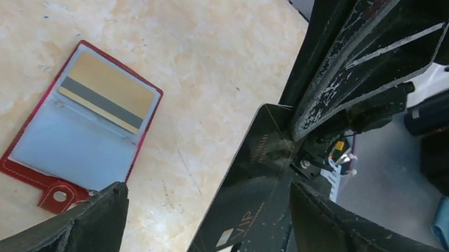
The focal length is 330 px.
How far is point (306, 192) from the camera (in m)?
0.127
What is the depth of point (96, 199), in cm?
11.8
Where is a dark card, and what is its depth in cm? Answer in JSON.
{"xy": [245, 194], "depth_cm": 15.2}
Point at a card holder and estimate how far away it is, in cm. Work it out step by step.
Position in the image: (70, 154)
Edge pixels: (36, 105), (130, 168)
Span in the image = sqrt((130 - 36)^2 + (168 - 105)^2) = 113 px
Physical span ≈ 10.3 cm
Depth = focal length * physical span / span in the image = 330 * 10.3 / 113 = 30.1 cm
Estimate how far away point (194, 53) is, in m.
0.435
